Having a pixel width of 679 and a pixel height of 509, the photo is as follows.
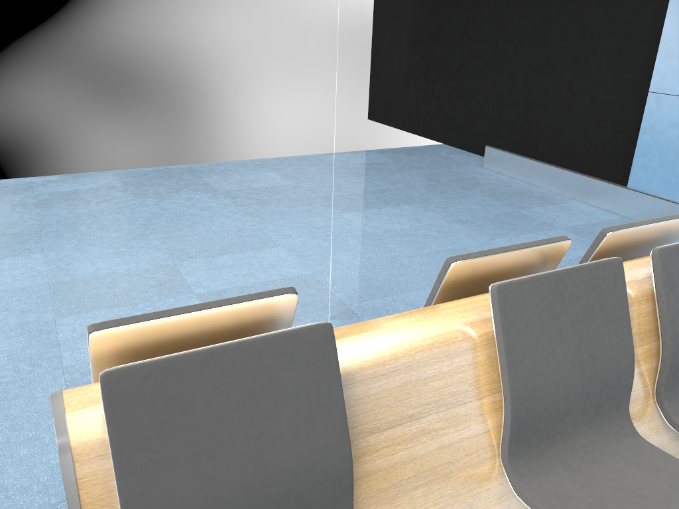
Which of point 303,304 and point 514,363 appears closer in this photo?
point 514,363

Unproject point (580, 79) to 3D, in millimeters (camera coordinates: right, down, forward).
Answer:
(2329, -1695, 5683)

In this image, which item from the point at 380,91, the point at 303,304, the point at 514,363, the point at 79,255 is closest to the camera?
the point at 514,363

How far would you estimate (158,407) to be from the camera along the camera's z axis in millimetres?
1140

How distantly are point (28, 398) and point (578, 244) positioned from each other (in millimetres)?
3691

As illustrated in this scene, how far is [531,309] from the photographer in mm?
1573

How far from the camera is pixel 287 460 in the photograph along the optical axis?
49.4 inches

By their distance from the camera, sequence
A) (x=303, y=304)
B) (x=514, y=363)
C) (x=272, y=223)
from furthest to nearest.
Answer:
(x=272, y=223)
(x=303, y=304)
(x=514, y=363)

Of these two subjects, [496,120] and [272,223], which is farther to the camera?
[496,120]

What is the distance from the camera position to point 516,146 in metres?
6.55

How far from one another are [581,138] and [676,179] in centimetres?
130

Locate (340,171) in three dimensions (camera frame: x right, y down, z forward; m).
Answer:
(0.01, -0.86, 6.14)

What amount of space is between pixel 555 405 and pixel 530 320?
26 cm

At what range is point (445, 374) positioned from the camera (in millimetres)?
1528

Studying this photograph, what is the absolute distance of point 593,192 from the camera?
209 inches

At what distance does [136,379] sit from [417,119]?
24.5 feet

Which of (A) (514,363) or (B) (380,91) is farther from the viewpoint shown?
(B) (380,91)

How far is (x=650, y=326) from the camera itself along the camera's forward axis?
189 cm

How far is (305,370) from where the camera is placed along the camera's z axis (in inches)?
50.3

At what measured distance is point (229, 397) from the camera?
1.20m

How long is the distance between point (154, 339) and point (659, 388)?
156 centimetres

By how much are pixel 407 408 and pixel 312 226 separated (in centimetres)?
314

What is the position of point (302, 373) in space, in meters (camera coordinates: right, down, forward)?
(-0.08, 0.26, 1.28)
